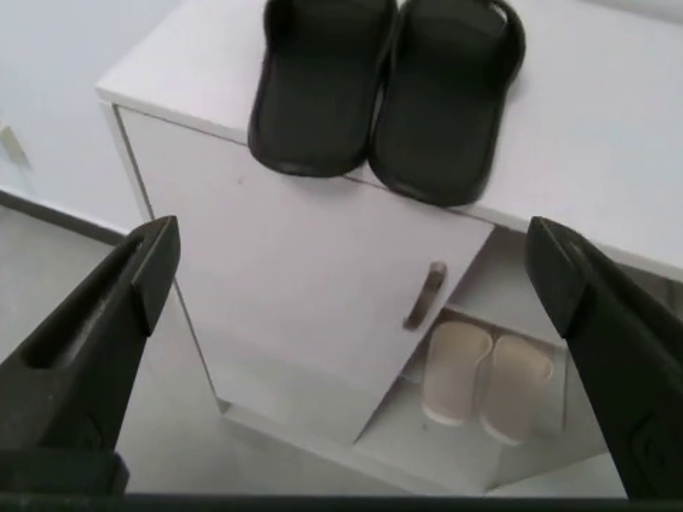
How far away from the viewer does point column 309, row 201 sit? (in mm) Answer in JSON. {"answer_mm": 313}
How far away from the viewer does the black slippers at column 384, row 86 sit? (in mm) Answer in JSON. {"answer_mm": 313}
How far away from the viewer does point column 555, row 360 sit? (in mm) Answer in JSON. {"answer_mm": 707}
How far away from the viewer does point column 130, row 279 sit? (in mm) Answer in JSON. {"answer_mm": 96}
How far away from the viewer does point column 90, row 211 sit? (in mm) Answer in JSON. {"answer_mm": 1044}
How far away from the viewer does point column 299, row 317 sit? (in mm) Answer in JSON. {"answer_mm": 460}
